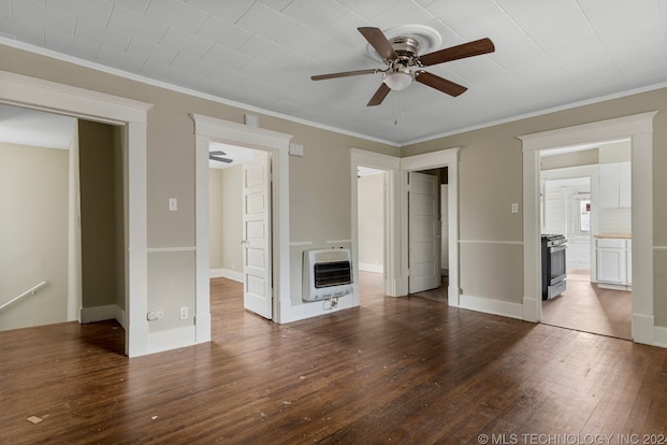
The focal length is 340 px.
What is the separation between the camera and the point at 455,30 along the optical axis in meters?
2.32

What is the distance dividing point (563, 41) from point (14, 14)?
12.3 feet

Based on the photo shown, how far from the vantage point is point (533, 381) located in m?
2.52

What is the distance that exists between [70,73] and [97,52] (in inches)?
12.7

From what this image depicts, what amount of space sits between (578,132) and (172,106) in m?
4.26

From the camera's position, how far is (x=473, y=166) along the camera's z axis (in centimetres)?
466

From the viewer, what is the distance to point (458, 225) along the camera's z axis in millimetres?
4815

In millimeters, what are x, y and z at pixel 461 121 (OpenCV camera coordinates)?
(1661, -1306, 4414)

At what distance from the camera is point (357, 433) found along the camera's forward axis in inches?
74.8

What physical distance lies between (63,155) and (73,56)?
4.15m

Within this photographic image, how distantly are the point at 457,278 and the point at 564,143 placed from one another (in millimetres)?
2130

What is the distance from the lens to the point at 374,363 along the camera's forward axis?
112 inches

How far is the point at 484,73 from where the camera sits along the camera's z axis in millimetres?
3009

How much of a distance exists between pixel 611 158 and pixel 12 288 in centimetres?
1055

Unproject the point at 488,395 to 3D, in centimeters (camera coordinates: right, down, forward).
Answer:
(105, 118, 231)

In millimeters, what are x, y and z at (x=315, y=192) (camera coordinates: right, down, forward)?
(-239, -385, 4409)

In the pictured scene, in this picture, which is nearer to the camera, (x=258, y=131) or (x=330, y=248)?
(x=258, y=131)

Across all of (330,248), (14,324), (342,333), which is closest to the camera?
(342,333)

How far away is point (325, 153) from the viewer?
14.9ft

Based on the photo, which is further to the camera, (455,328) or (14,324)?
(14,324)

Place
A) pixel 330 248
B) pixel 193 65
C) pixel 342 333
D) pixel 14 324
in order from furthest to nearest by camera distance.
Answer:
pixel 14 324, pixel 330 248, pixel 342 333, pixel 193 65

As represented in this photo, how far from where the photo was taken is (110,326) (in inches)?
154

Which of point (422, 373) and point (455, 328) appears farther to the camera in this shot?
point (455, 328)
